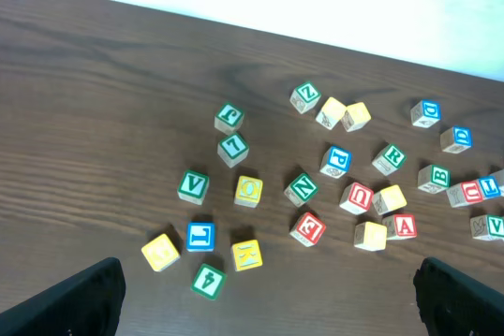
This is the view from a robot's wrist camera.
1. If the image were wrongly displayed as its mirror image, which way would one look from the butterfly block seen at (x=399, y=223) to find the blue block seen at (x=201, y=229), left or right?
right
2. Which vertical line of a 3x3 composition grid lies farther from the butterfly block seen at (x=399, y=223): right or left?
left
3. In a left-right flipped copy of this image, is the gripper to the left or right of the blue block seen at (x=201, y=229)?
left
